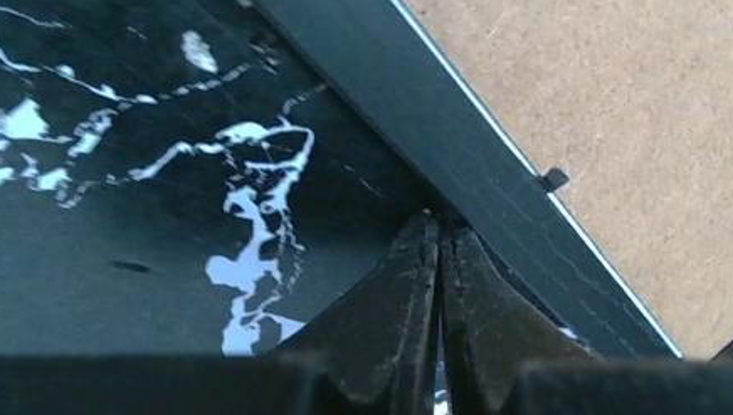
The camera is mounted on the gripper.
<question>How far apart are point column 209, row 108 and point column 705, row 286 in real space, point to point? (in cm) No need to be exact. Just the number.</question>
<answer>14</answer>
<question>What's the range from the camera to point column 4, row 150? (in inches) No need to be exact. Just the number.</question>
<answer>5</answer>
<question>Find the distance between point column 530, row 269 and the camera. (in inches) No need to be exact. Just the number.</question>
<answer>6</answer>
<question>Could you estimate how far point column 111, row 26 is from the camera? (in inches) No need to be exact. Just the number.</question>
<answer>4</answer>
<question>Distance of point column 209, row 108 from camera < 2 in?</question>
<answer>no</answer>
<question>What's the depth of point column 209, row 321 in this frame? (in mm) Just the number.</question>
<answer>146</answer>
